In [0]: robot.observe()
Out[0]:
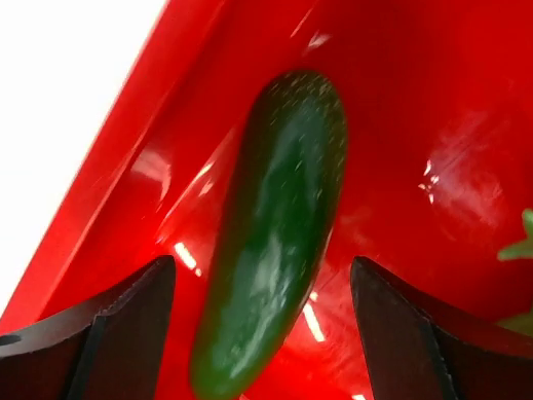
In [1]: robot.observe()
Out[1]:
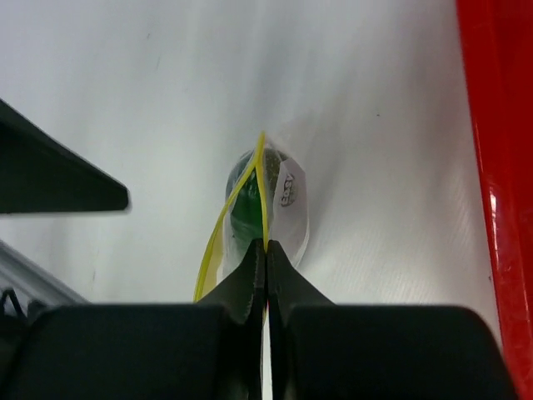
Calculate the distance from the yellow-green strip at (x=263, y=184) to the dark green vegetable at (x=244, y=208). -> 1.4 cm
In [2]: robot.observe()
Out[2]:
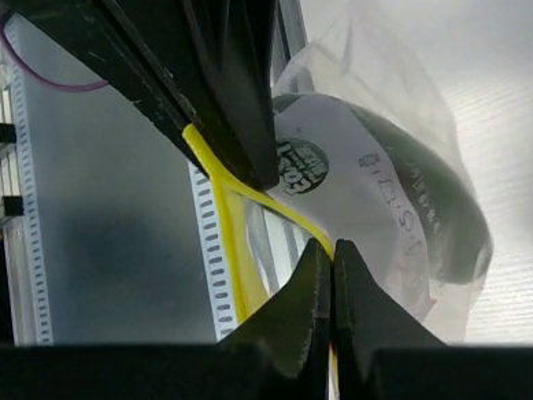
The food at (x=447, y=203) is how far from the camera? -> 17.9 cm
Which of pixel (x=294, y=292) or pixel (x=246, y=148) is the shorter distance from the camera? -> pixel (x=294, y=292)
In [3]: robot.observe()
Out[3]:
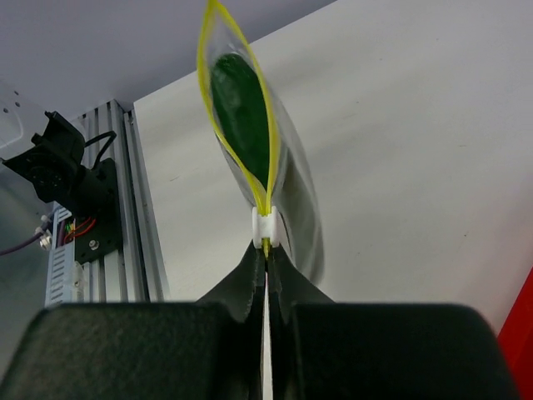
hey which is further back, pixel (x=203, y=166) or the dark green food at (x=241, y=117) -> pixel (x=203, y=166)
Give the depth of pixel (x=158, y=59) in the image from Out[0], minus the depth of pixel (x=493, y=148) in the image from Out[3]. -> -27.0 cm
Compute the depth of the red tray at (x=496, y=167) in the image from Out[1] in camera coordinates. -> 15.3 cm
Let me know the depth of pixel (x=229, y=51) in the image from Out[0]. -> 12.7 cm
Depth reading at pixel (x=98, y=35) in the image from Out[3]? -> 61.7 cm
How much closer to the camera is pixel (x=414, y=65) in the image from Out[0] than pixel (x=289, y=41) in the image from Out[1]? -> 11.7 cm
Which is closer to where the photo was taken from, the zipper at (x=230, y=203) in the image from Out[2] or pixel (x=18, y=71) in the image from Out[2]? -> the zipper at (x=230, y=203) in the image from Out[2]
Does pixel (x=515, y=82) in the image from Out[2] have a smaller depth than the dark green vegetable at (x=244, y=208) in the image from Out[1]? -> nope
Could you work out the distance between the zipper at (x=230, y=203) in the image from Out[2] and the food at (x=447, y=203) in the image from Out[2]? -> 8.5 cm
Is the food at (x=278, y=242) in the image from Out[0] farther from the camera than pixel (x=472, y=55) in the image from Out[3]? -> nope
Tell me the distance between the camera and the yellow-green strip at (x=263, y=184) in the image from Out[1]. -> 13.5 cm
